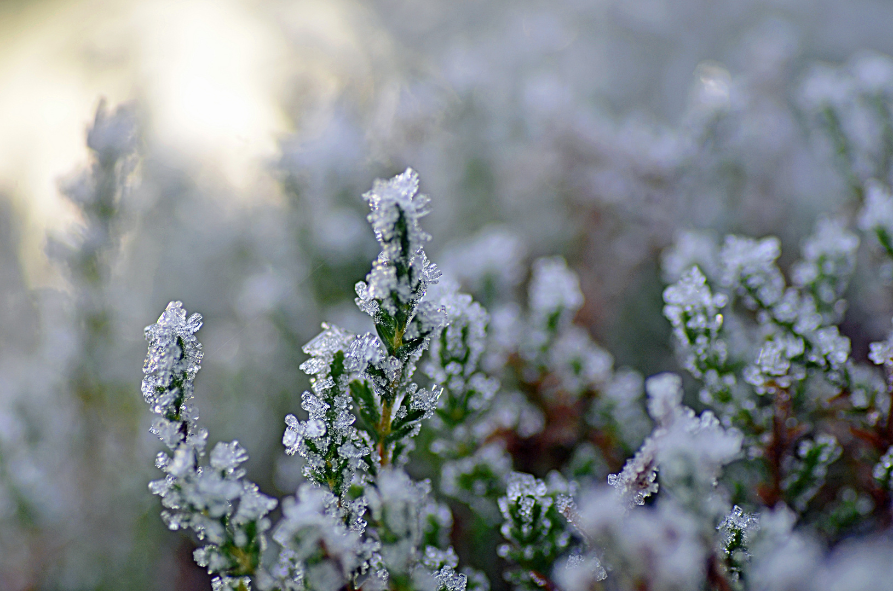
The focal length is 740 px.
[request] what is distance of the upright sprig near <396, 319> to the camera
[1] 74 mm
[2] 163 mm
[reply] 1
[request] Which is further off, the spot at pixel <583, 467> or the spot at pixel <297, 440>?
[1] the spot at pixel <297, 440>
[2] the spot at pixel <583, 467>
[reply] 2
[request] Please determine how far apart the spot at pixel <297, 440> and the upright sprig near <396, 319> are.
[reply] 16 mm
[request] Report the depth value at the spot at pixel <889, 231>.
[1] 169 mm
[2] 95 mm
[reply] 2
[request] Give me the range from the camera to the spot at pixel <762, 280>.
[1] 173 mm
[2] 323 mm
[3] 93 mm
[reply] 3
